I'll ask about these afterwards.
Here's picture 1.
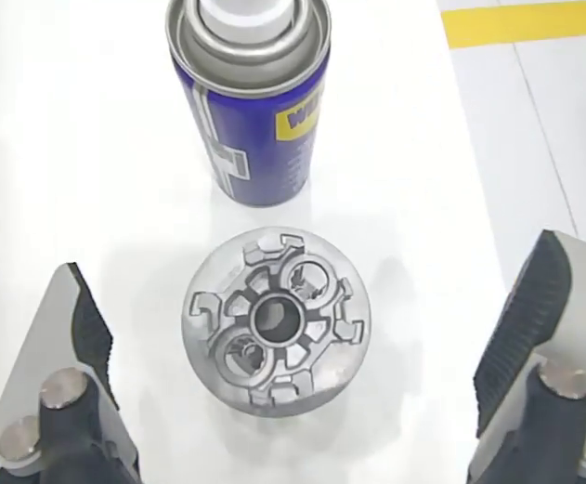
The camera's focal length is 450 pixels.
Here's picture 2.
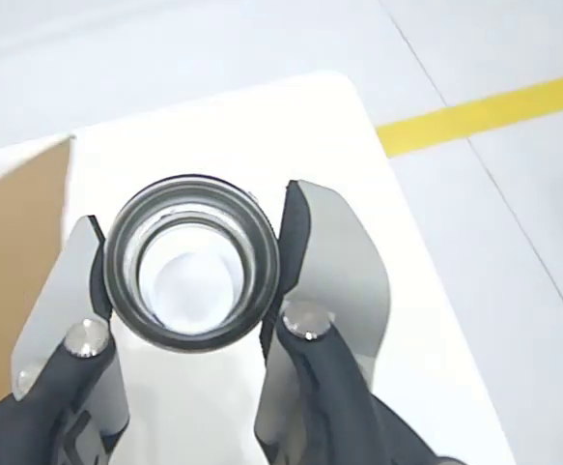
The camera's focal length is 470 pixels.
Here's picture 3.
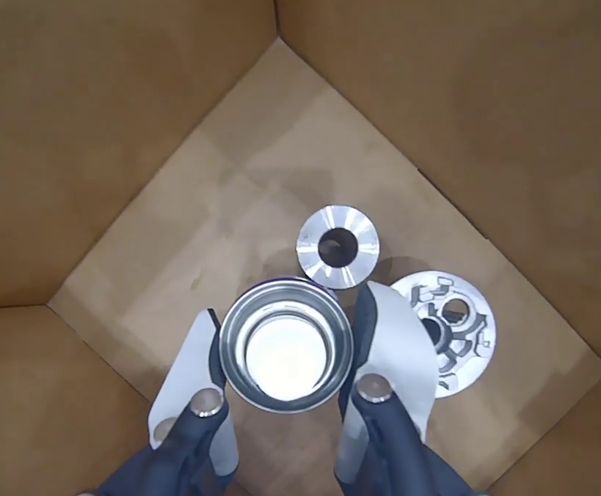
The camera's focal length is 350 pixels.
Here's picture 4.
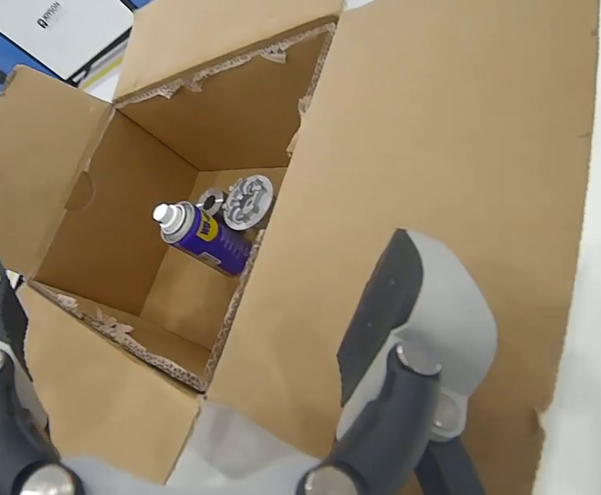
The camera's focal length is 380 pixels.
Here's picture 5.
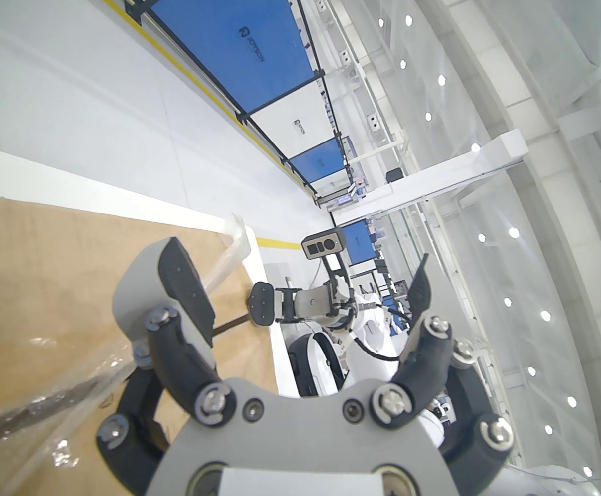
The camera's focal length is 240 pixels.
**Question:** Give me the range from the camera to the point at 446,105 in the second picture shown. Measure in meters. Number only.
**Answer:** 1.290

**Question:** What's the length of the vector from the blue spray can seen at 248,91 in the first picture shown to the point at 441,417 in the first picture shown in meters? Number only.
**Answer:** 0.150

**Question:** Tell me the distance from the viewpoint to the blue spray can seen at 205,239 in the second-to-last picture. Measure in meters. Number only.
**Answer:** 0.351

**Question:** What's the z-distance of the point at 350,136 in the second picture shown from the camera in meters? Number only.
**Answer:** 0.478

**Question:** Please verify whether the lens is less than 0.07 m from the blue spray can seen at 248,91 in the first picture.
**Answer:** no

